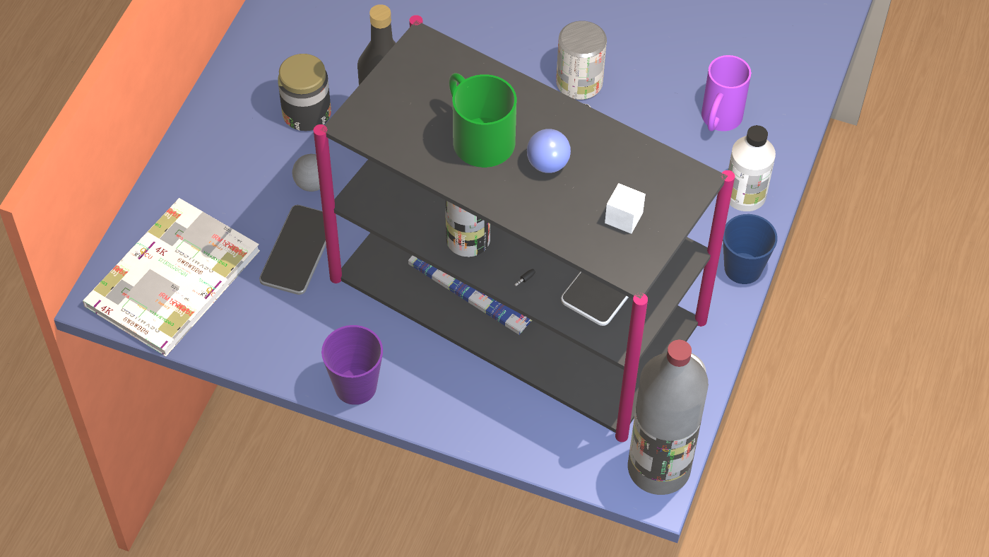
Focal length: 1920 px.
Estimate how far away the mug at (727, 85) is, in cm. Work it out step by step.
Actual size ≈ 11.7 cm
Endpoints: (720, 130), (732, 55)
Size in pixels = √((732 − 720)² + (130 − 55)²) = 76 px
Distance from the camera = focal length × actual size / size in pixels = 1920 × 11.7 / 76 = 295.6 cm
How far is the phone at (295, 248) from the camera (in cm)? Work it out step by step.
Actual size ≈ 7.2 cm
Endpoints: (276, 240), (319, 259)
Size in pixels = √((319 − 276)² + (259 − 240)²) = 47 px
Distance from the camera = focal length × actual size / size in pixels = 1920 × 7.2 / 47 = 294.1 cm
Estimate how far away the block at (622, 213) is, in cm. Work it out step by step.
Actual size ≈ 5.3 cm
Endpoints: (617, 228), (632, 189)
Size in pixels = √((632 − 617)² + (228 − 189)²) = 42 px
Distance from the camera = focal length × actual size / size in pixels = 1920 × 5.3 / 42 = 242.3 cm
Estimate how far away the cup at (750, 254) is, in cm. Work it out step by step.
Actual size ≈ 10.0 cm
Endpoints: (750, 214), (750, 283)
Size in pixels = 283 − 214 = 69 px
Distance from the camera = focal length × actual size / size in pixels = 1920 × 10.0 / 69 = 278.3 cm
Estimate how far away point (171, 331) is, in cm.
275.0
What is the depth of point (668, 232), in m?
2.443
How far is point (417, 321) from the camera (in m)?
2.780
